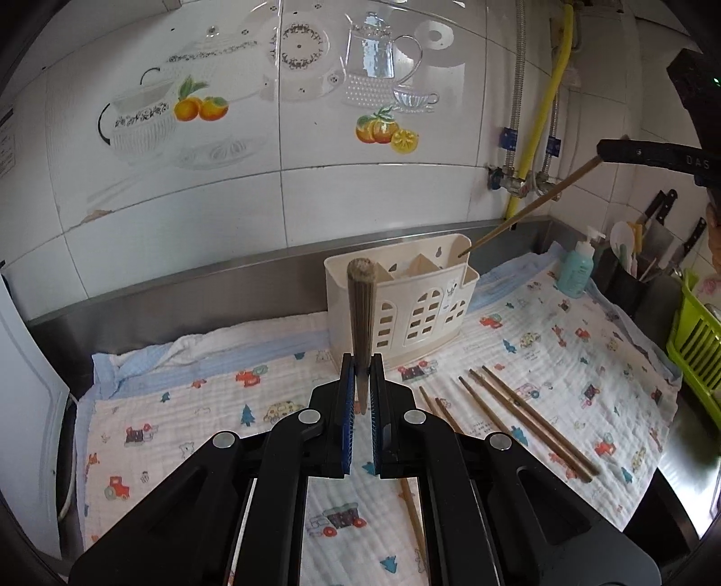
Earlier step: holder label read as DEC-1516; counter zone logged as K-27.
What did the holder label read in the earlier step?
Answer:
The holder label read DEC-1516.
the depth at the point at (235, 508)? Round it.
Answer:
Around 4 cm.
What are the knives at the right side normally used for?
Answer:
Cutting food
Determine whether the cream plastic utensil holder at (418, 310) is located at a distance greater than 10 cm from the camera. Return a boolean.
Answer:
True
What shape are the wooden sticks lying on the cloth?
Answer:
Long, thin and straight
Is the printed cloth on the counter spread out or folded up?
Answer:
The printed cloth is spread out over the counter.
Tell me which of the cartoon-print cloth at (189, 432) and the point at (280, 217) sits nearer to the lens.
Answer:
Looks like the cartoon-print cloth at (189, 432).
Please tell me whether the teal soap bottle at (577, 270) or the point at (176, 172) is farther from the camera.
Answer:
The teal soap bottle at (577, 270) is more distant.
